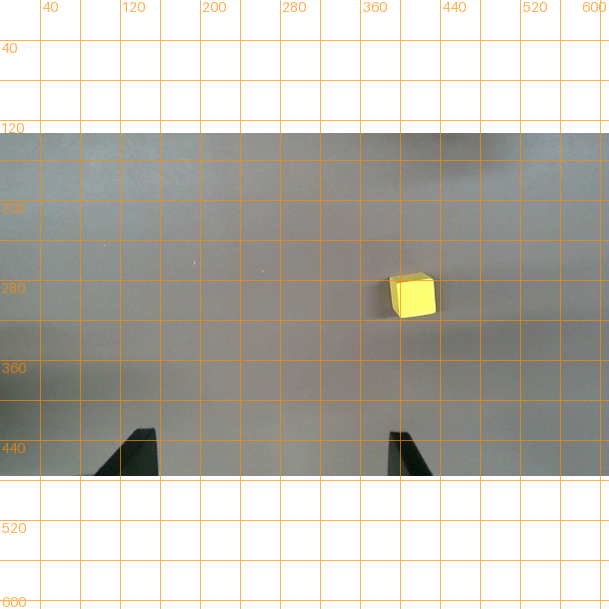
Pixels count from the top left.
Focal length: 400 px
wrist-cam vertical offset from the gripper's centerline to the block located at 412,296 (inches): 0.8 up
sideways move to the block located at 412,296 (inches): 6.4 to the right
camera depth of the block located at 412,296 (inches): 20.8
